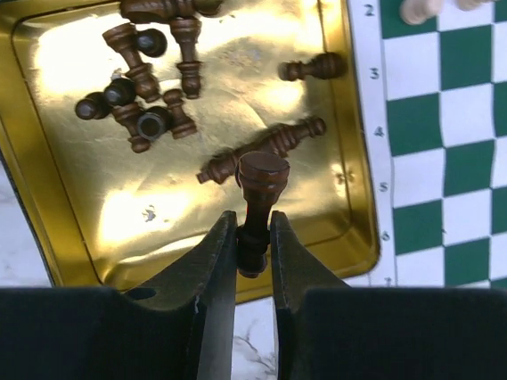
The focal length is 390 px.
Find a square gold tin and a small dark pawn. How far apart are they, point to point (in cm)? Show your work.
Square gold tin: at (121, 210), depth ≈ 23.7 cm
Small dark pawn: at (151, 38), depth ≈ 19.2 cm
Difference in the image plane ≈ 9.6 cm
Depth difference = 23.7 − 19.2 = 4.5 cm
Straight-line distance = √(difference in the image plane² + depth difference²) = √(9.6² + 4.5²) = 10.6 cm
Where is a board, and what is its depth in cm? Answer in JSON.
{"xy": [504, 86], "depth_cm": 25.3}
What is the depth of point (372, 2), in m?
0.228
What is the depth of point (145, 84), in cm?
20.9
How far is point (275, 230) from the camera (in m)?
0.118
